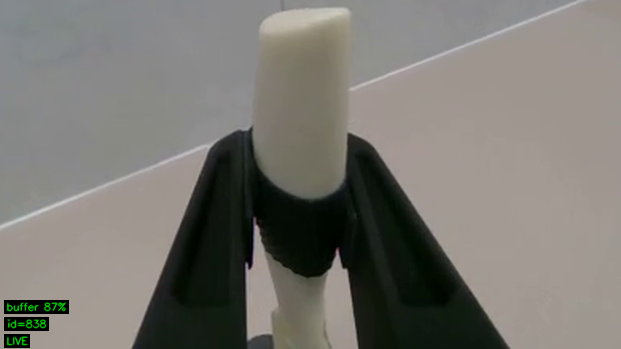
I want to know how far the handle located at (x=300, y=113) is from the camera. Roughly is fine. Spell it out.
nine centimetres
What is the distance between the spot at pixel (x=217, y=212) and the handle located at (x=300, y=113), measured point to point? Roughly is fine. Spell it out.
two centimetres
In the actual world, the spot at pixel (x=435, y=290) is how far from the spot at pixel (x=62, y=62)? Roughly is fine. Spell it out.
forty-four centimetres
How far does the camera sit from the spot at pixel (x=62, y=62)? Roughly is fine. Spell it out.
forty-four centimetres
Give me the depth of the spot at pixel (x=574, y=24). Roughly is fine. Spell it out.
sixty-eight centimetres
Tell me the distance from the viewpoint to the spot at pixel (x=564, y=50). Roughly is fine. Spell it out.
sixty-four centimetres
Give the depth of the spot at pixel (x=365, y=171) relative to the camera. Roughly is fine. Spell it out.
eleven centimetres
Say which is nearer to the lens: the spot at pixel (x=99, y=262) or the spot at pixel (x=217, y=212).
the spot at pixel (x=217, y=212)
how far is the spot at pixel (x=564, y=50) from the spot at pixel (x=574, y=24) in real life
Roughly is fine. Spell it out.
seven centimetres
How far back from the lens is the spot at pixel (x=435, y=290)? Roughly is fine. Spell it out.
eight centimetres
